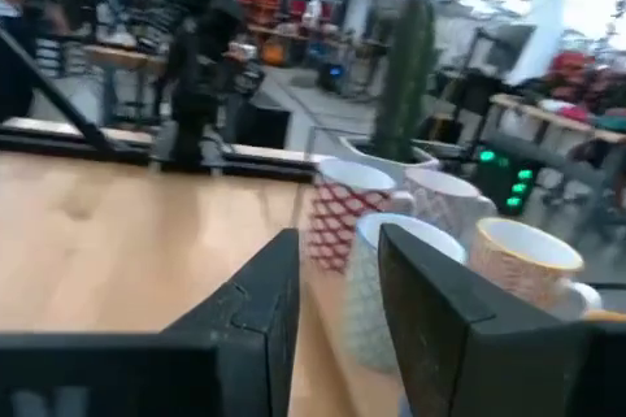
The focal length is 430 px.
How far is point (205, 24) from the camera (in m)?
0.583
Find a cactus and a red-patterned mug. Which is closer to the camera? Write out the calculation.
Cactus: at (413, 46), depth ≈ 55.5 cm
Red-patterned mug: at (355, 190), depth ≈ 41.8 cm
Depths: 41.8 < 55.5
Answer: red-patterned mug
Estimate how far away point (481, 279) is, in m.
0.075
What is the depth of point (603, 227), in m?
3.262
